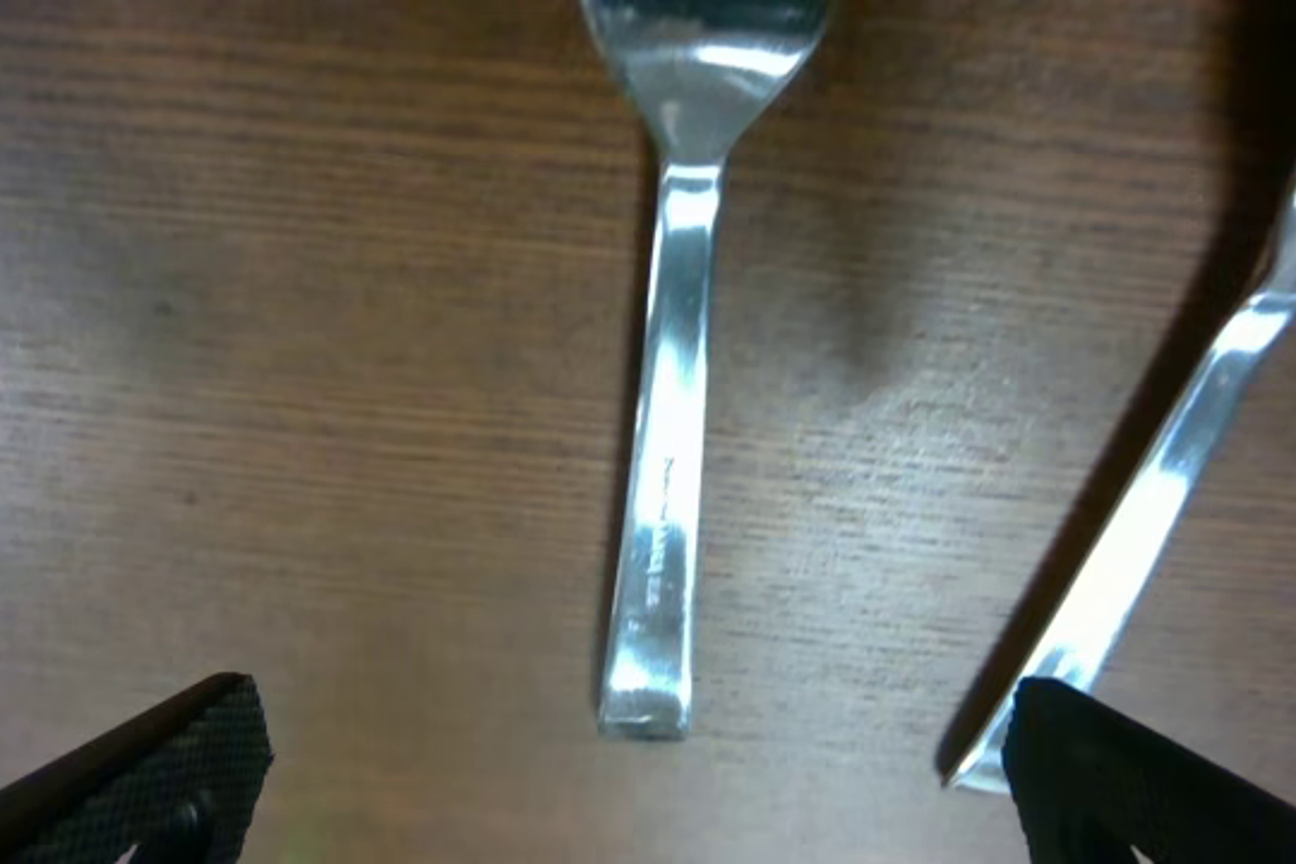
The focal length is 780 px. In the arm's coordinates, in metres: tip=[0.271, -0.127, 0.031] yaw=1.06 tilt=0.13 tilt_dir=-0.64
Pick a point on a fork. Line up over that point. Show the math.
Fork: pixel (670, 433)
Going straight down, the gripper lands at: (631, 513)
Offset right in the image ≈ 0.006 m
Offset up in the image ≈ 0.016 m
Image right, in the arm's axes = (cos(yaw), sin(yaw)) = (cos(1.06), sin(1.06)) = (0.489, 0.872)
Image up, in the arm's axes = (-sin(yaw), cos(yaw)) = (-0.872, 0.489)
Move = offset right × image right + offset up × image up = 0.006 × (0.489, 0.872) + 0.016 × (-0.872, 0.489) = (-0.011, 0.013) m
New position = tip + move = (0.271, -0.127) + (-0.011, 0.013) = (0.260, -0.114) m
Length of the move = √((-0.011)² + 0.013²) = 0.017 m
Lined up to begin with (within 0.02 m)? 0.017 < 0.02, so yes
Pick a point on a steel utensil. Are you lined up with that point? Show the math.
Steel utensil: pixel (1210, 433)
Going straight down, the gripper lands at: (631, 513)
Offset right in the image ≈ 0.086 m
Offset up in the image ≈ 0.018 m
Image right, in the arm's axes = (cos(yaw), sin(yaw)) = (cos(1.06), sin(1.06)) = (0.489, 0.872)
Image up, in the arm's axes = (-sin(yaw), cos(yaw)) = (-0.872, 0.489)
Move = offset right × image right + offset up × image up = 0.086 × (0.489, 0.872) + 0.018 × (-0.872, 0.489) = (0.026, 0.084) m
New position = tip + move = (0.271, -0.127) + (0.026, 0.084) = (0.297, -0.043) m
Length of the move = √(0.026² + 0.084²) = 0.088 m
Lined up (within 0.02 m)? 0.088 ≥ 0.02, so no
